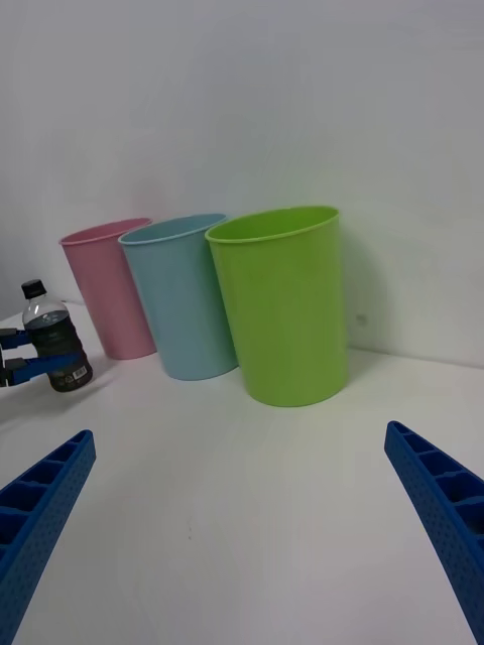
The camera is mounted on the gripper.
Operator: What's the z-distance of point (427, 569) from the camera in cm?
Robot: Approximately 29.9cm
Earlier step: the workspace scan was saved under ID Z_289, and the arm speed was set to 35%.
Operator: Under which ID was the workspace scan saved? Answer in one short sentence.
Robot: The workspace scan was saved under ID Z_289.
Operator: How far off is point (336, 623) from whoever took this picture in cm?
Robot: Approximately 28.0cm
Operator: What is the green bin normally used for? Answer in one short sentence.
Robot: It is normally used for holding trash.
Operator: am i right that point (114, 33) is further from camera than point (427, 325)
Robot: Yes
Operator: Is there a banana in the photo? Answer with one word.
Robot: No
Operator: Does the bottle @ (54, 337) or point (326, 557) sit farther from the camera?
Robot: The bottle @ (54, 337)
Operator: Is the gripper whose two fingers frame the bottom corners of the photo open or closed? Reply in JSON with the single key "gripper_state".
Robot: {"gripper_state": "open"}
